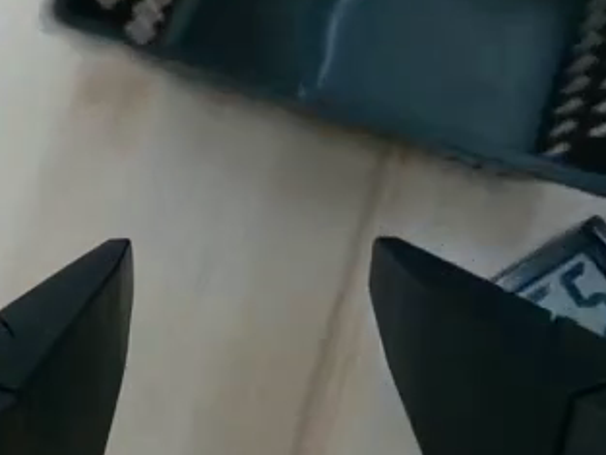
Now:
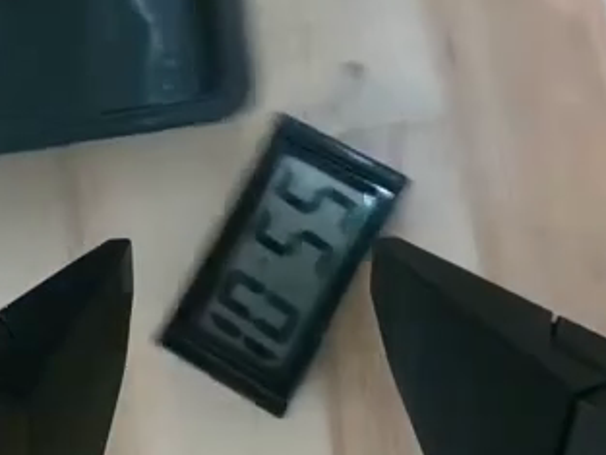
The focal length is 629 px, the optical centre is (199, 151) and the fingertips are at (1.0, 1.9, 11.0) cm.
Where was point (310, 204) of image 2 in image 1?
[586, 300]
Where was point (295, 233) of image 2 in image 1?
[562, 316]
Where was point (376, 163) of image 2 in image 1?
out of view
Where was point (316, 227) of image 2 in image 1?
[584, 320]
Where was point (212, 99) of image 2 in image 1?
out of view
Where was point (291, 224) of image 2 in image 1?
[562, 307]
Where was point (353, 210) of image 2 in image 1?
out of view
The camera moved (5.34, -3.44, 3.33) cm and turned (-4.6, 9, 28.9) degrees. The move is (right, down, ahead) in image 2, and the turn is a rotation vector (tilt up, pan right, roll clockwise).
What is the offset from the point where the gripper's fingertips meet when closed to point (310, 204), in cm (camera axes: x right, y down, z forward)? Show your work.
In image 1: (586, 300)
Lens distortion: small
Corrected for the turn = (586, 300) rotated by (4.6, -9, -28.9) degrees = (472, 76)
Parallax in x = 472 − 310 = 162 px
Pixels from centre = 472 − 199 = 273 px
Depth = (focal length × move right − pixels from centre × move ahead) ÷ parallax = (629 × 5.34 − 273 × 3.33) ÷ 162 = (3358.86 − 909.09) ÷ 162 = 2449.77 ÷ 162 = 15.1 cm
Right of the camera = (x − centre x) × depth ÷ focal length = (310 − 199) × 15.1 ÷ 629 = 2.7 cm
Down from the camera = (y − centre y) × depth ÷ focal length = (204 − 151) × 15.1 ÷ 629 = 1.3 cm
Offset = (right, down, depth) − fingertips = (2.7, 1.3, 15.1) − (1.0, 1.9, 11.0) = (1.7, -0.6, 4.1) cm
Between the fingers? no
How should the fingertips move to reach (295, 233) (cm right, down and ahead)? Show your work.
In image 1: (562, 316)
Lens distortion: small
Corrected for the turn = (562, 316) rotated by (4.6, -9, -28.9) degrees = (461, 99)
Parallax in x = 461 − 295 = 166 px
Pixels from centre = 461 − 199 = 262 px
Depth = (focal length × move right − pixels from centre × move ahead) ÷ parallax = (629 × 5.34 − 262 × 3.33) ÷ 166 = (3358.86 − 872.46) ÷ 166 = 2486.4 ÷ 166 = 15.0 cm
Right of the camera = (x − centre x) × depth ÷ focal length = (295 − 199) × 15.0 ÷ 629 = 2.3 cm
Down from the camera = (y − centre y) × depth ÷ focal length = (233 − 151) × 15.0 ÷ 629 = 2.0 cm
Offset = (right, down, depth) − fingertips = (2.3, 2.0, 15.0) − (1.0, 1.9, 11.0) = (1.3, 0.1, 4.0) cm
Between the fingers? no
